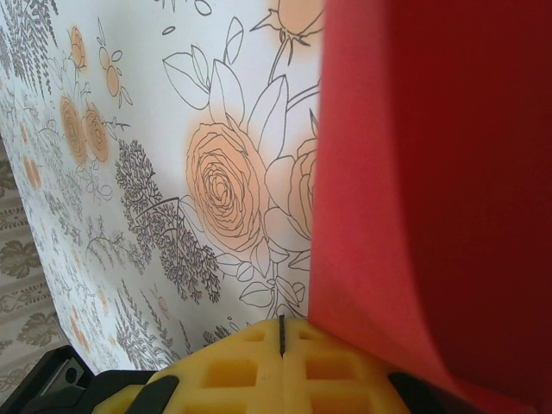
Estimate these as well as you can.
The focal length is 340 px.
Is it pixel x=20, y=159 or pixel x=436, y=394 that's farther from the camera?
It's pixel x=20, y=159.
Tell me the distance between the camera and pixel x=539, y=118.
That's 4.4 centimetres.
Which of the two, pixel x=377, y=235 or pixel x=55, y=319, is further from the camera?
Pixel x=55, y=319 is the more distant one.
is pixel x=82, y=362 nearer to camera compared to pixel x=334, y=266
Write 1 for yes and 0 for no.
0
What distance separates pixel x=334, y=266 from pixel x=539, y=118?
~4.5 centimetres
Say how far pixel x=82, y=362 is from pixel x=436, y=394.
I get 14.6 centimetres.
